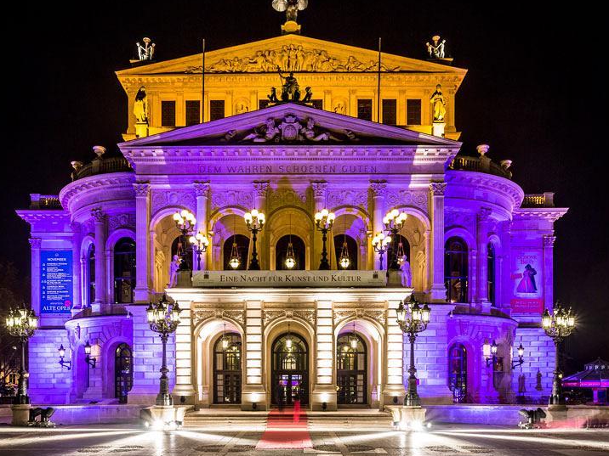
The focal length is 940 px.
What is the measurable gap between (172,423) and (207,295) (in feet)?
28.0

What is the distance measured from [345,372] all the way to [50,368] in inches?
962

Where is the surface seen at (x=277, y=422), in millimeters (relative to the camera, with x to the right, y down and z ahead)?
(-1260, 9160, 44146)

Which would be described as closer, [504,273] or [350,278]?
[350,278]

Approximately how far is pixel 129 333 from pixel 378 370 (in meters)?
18.0

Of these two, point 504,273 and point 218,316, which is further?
point 504,273

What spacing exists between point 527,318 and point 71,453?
43.8 meters

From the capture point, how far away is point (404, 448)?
32053 mm

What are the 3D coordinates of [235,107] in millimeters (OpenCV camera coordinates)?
(-4508, -7854, 61067)

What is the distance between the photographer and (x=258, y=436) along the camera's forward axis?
37.2 metres

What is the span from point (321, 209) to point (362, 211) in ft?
8.25

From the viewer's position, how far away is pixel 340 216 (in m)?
57.2

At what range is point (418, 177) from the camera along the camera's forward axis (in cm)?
5551

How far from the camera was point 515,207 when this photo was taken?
68.0 metres

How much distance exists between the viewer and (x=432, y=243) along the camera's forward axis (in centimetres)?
5557

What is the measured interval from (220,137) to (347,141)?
742 centimetres

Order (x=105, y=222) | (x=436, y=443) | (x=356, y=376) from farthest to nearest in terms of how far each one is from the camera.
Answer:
(x=105, y=222) > (x=356, y=376) > (x=436, y=443)

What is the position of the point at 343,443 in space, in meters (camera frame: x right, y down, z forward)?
(1.41, 7.87, 34.25)

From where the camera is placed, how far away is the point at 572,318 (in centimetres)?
4490

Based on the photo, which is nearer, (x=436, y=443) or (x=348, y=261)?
(x=436, y=443)

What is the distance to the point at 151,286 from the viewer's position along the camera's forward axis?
5582cm

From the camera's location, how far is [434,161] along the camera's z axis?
55552 mm

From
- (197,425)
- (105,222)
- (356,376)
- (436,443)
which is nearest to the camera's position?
(436,443)
